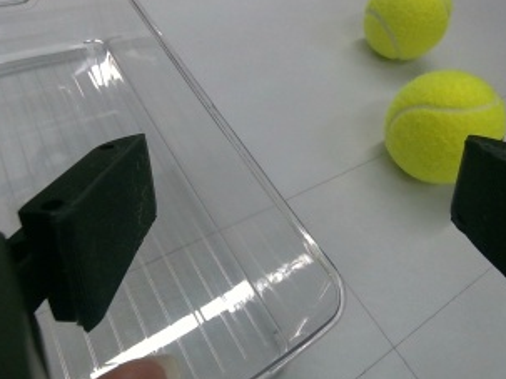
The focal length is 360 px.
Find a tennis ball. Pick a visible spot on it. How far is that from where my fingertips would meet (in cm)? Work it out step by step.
Where the fingertips would meet: at (296, 169), depth ≈ 10.8 cm
Tennis ball: at (446, 107), depth ≈ 18.6 cm
Ahead = object depth - fingertip depth = 18.6 - 10.8 = 7.8 cm
Right of the fingertips ≈ 8.1 cm
Down from the fingertips ≈ -3.5 cm
Distance = sqrt(ahead^2 + right^2 + down^2) = sqrt(7.8^2 + 8.1^2 + (-3.5)^2) = 11.8 cm
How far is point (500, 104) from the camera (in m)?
0.19
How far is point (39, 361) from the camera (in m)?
0.04
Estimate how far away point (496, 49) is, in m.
0.35
